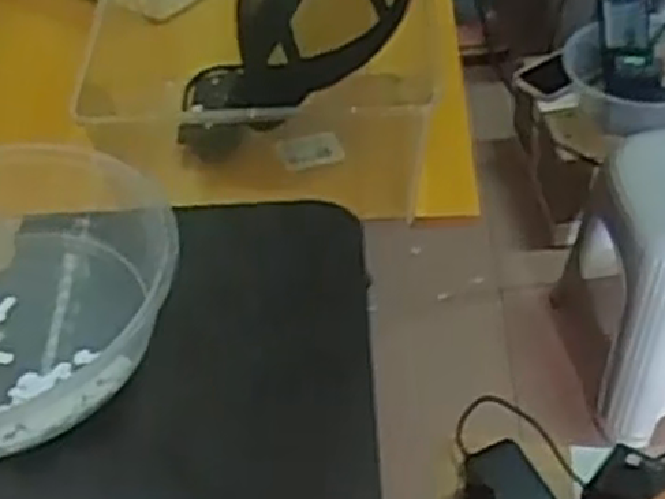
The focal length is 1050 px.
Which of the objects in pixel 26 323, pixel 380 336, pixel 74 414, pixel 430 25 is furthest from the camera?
pixel 380 336

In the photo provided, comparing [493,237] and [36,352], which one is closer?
[36,352]

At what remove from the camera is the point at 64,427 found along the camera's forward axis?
1.508 ft

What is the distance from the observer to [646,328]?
1240 mm

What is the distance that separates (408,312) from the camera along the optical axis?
1.54 meters

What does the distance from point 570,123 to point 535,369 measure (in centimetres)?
38.7

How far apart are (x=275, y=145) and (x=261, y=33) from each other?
5.33 inches

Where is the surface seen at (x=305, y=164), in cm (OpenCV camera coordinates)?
(-2.6, -8.1, 100.6)

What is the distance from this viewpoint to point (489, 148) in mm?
1773

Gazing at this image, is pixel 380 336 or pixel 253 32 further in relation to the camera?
pixel 380 336

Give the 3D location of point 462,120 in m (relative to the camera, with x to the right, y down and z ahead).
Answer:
(0.145, -0.143, 1.171)

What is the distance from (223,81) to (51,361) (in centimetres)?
58.0

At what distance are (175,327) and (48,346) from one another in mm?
63

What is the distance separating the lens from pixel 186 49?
121.9 cm

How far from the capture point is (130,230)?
22.04 inches

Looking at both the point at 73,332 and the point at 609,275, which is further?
the point at 609,275

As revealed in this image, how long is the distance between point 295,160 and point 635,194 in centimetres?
45.1

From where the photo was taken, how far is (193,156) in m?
1.02

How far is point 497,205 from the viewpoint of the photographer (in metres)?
1.60

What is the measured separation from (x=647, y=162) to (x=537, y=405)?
36.2 centimetres

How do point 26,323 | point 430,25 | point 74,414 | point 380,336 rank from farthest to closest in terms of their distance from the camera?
point 380,336 > point 430,25 > point 26,323 > point 74,414

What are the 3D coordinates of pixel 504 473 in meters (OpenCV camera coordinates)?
(0.154, 0.200, 0.924)

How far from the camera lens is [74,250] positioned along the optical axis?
0.55 metres
